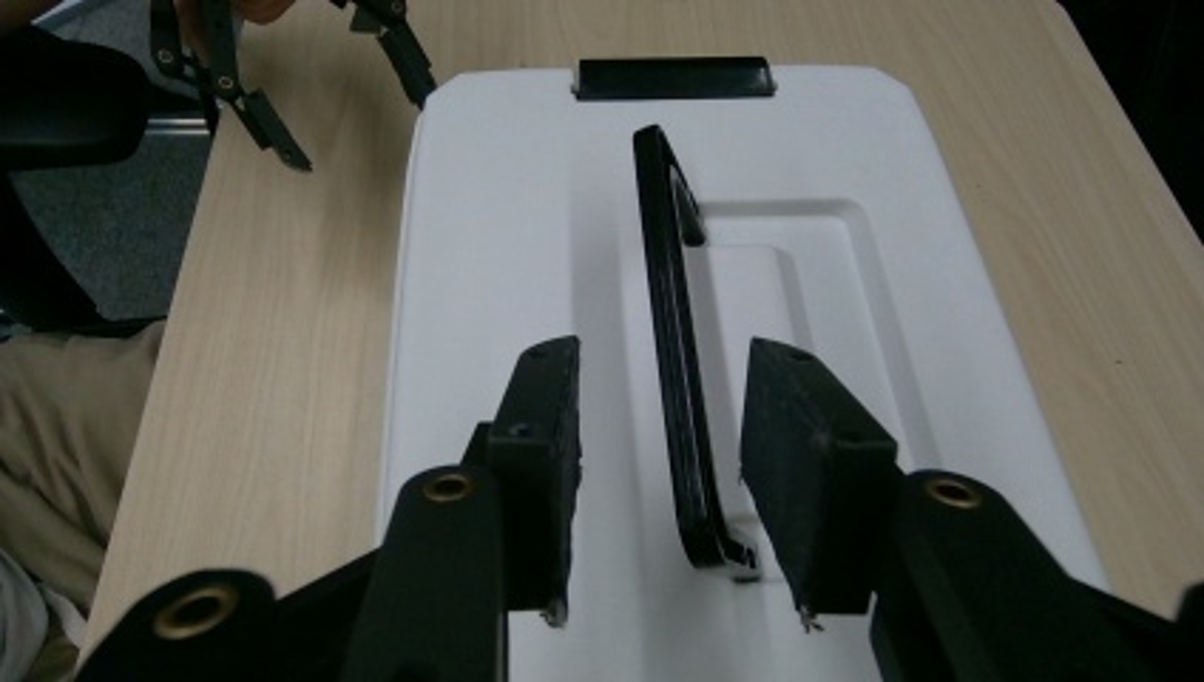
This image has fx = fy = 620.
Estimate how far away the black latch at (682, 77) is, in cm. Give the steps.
Physical size ≈ 6.8 cm
Edges: (577, 80), (770, 76)
Apparent size = √((770 − 577)² + (80 − 76)²) = 193 px
Distance from the camera = focal length × physical size ÷ apparent size = 620 × 6.8 ÷ 193 = 21.8 cm
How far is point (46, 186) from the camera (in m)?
1.094
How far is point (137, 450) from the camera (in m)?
0.297
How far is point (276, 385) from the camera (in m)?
0.313
